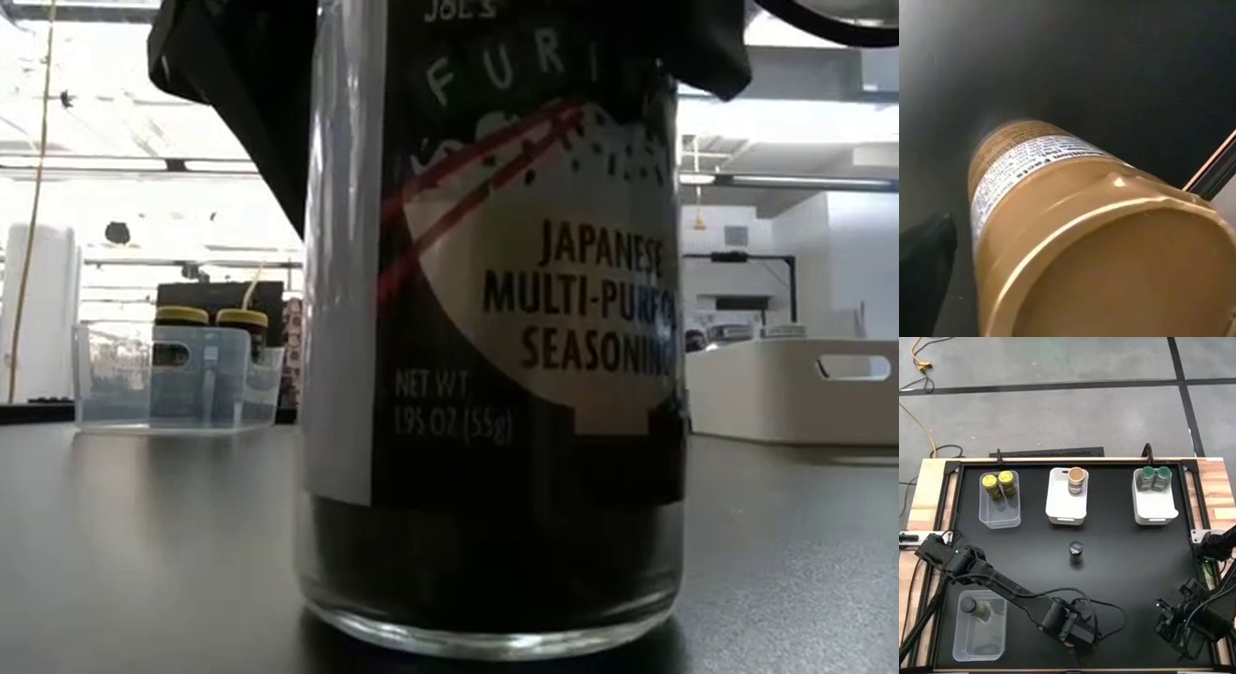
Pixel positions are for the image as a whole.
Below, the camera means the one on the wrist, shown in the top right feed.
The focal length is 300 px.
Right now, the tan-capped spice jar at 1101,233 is 0.05 metres from the gripper tips.
